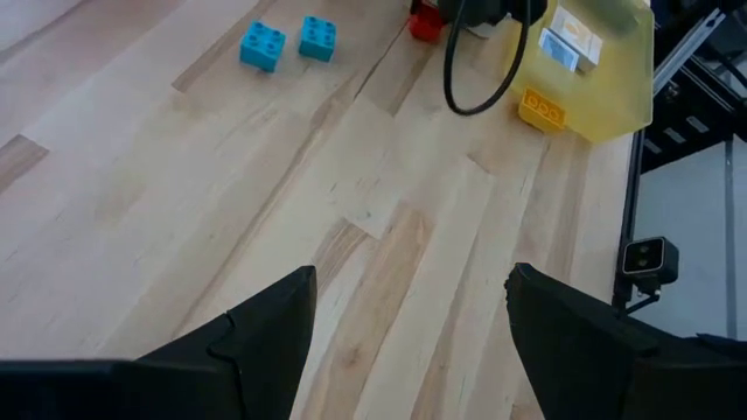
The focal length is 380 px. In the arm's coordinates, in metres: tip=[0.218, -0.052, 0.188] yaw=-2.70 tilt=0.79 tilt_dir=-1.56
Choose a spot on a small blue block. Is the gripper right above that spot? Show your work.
Small blue block: at (263, 41)
Spot straight below the gripper: (286, 323)
Offset right in the image ≈ -0.044 m
Offset up in the image ≈ 0.241 m
Image right, in the arm's axes = (cos(yaw), sin(yaw)) = (cos(-2.70), sin(-2.70)) = (-0.904, -0.427)
Image up, in the arm's axes = (-sin(yaw), cos(yaw)) = (0.427, -0.904)
Move = offset right · image right + offset up · image up = -0.044 · (-0.904, -0.427) + 0.241 · (0.427, -0.904) = (0.143, -0.199) m
New position = tip + move = (0.218, -0.052) + (0.143, -0.199) = (0.361, -0.251) m
Length of the move = √(0.143² + (-0.199)²) = 0.245 m
Lined up (within 0.02 m)? 0.245 ≥ 0.02, so no
